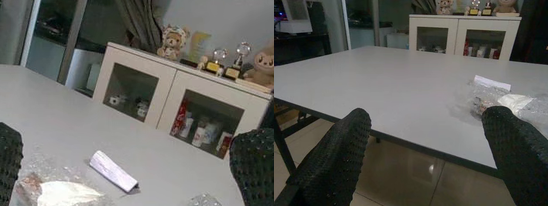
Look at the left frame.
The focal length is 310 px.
What is the true 3D distance from point <194, 136> to point <203, 123>?
7 cm

Does the plastic-wrapped trash near <61, 200> or point <166, 87> sit farther from the camera?
point <166, 87>

What is the distance between point <235, 88> and the plastic-wrapped trash near <61, 200>, measured point to point?
98 cm

Tell me how far it is between point <108, 91> and point <166, 87>.
30 cm

